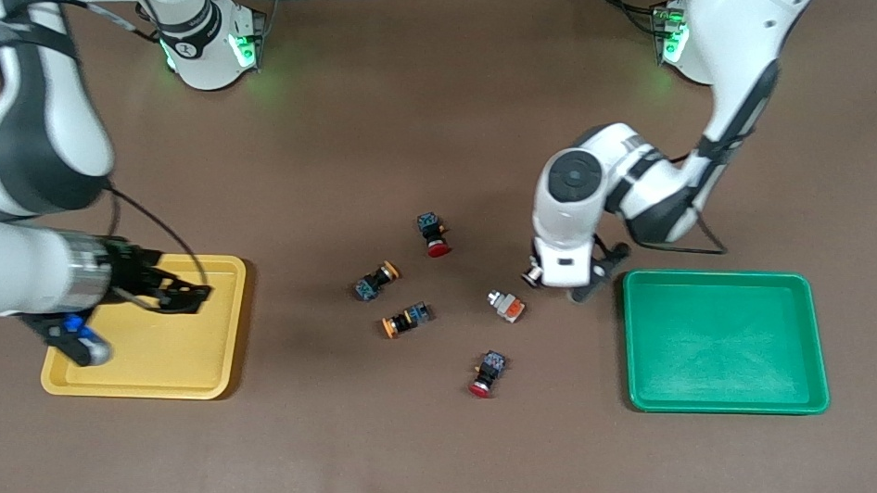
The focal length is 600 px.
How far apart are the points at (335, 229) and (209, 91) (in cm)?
43.2
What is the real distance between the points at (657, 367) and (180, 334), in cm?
85.5
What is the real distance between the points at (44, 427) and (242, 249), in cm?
44.9
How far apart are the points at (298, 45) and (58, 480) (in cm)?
95.0
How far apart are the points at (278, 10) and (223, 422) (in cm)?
89.3
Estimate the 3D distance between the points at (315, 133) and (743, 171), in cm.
86.0
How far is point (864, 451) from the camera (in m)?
1.006
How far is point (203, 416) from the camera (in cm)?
104.6
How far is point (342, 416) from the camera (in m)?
1.044
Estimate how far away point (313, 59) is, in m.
1.295
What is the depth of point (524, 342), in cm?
108.1
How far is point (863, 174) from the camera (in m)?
1.189
